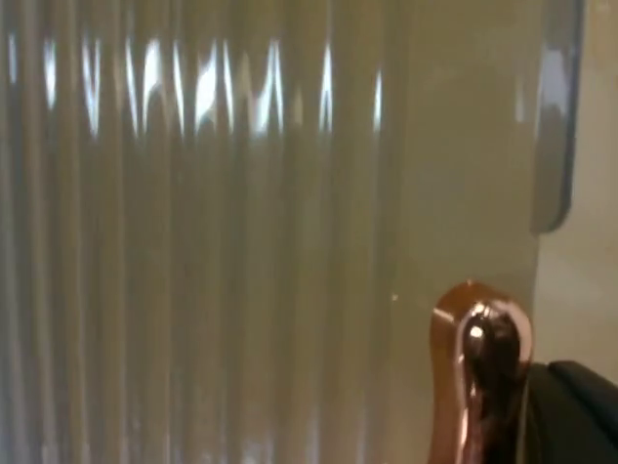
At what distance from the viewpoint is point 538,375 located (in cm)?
11.0

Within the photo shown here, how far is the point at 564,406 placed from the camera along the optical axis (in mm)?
96

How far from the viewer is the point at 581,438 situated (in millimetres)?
87

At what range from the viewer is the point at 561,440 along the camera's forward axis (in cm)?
8.7
